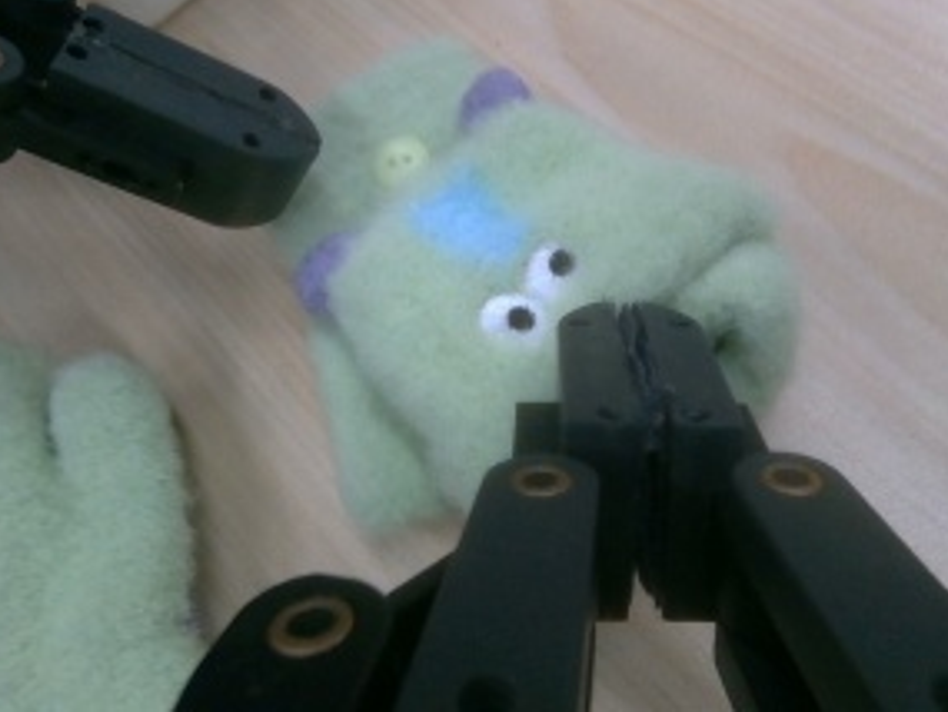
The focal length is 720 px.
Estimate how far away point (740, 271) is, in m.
0.10
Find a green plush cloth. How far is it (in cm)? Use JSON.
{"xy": [480, 217], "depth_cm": 11.3}
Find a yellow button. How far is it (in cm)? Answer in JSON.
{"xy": [400, 158], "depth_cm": 14.5}
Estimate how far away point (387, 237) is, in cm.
12.9
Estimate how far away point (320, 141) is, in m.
0.14
